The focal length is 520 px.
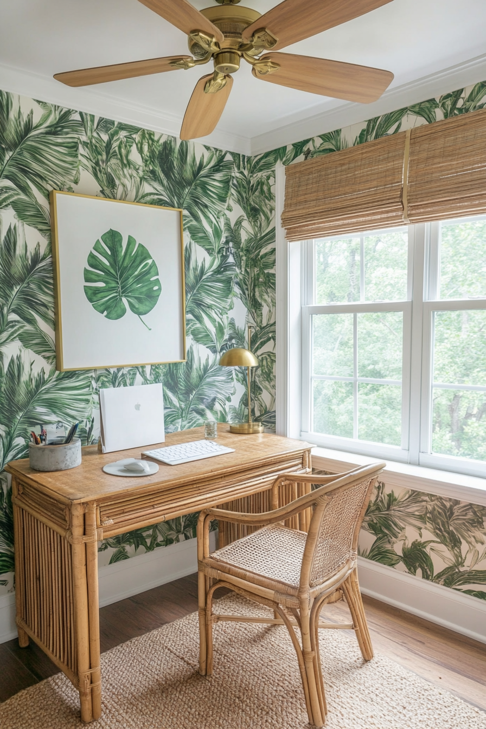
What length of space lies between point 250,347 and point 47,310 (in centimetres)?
123

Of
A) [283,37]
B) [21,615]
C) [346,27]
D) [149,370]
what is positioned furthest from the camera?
[149,370]

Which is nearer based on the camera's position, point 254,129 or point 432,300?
point 432,300

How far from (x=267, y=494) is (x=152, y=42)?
2.10m

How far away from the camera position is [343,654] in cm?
214

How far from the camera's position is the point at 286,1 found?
123cm

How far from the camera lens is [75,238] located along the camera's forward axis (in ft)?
7.82

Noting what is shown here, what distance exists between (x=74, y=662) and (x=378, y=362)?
187cm

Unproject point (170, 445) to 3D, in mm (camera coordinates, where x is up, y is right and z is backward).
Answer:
(-385, -349, -2471)

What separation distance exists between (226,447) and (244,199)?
5.17 feet

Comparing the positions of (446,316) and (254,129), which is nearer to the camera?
(446,316)

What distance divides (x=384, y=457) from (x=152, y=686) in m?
1.48

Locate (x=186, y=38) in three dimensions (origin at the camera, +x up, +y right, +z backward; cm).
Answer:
(122, -21, -193)

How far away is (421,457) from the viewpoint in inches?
98.3

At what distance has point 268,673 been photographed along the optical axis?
6.62ft

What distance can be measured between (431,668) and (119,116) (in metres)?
2.80

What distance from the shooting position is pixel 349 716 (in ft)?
5.85

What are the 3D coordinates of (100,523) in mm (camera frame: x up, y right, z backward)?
(-550, -494, -1794)

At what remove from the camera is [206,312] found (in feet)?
9.72

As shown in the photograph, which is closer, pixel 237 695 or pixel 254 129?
pixel 237 695

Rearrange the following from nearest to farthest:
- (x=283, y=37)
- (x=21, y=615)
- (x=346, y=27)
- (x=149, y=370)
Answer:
1. (x=283, y=37)
2. (x=346, y=27)
3. (x=21, y=615)
4. (x=149, y=370)

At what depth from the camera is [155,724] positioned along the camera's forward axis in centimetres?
177

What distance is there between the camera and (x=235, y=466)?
85.0 inches
